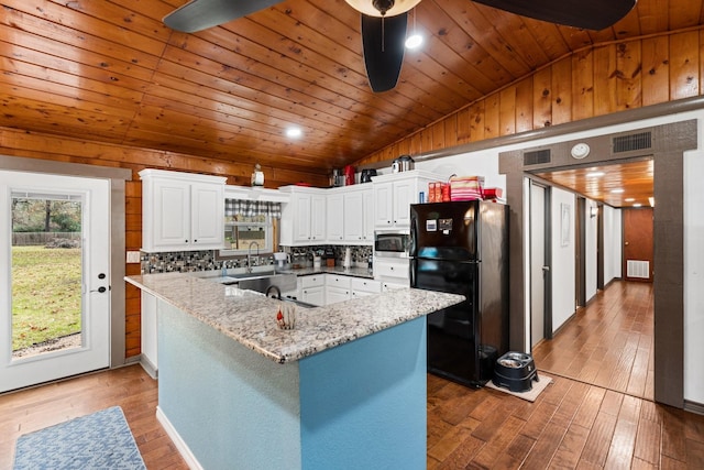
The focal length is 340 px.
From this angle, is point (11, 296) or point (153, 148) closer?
point (11, 296)

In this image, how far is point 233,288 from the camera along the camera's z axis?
2.02m

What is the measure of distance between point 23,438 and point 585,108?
5.28 meters

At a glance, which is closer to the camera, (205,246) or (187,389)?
(187,389)

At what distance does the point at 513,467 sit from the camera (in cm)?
214

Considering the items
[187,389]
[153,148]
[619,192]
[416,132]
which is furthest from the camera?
[619,192]

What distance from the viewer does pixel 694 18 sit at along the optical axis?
2.59 meters

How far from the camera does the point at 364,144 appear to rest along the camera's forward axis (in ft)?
15.6

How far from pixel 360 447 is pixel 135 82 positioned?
3002 mm

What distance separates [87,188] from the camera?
11.5 ft

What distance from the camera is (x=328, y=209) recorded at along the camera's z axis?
5.30 m

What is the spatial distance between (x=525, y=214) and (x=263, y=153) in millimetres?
3220

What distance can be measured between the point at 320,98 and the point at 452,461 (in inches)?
127

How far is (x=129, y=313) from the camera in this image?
3754 mm

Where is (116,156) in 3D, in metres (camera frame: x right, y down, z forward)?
(-2.49, -0.82, 3.62)

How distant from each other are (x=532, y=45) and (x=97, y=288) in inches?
192

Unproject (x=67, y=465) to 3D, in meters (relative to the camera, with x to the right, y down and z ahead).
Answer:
(-1.82, 1.47, 2.19)

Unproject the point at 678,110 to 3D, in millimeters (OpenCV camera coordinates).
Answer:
(2566, -978, 2699)

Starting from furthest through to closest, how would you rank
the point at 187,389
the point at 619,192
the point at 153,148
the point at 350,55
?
the point at 619,192
the point at 153,148
the point at 350,55
the point at 187,389

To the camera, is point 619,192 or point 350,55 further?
point 619,192

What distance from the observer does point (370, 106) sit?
3746 millimetres

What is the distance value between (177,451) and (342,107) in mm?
3334

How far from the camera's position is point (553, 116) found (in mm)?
3354
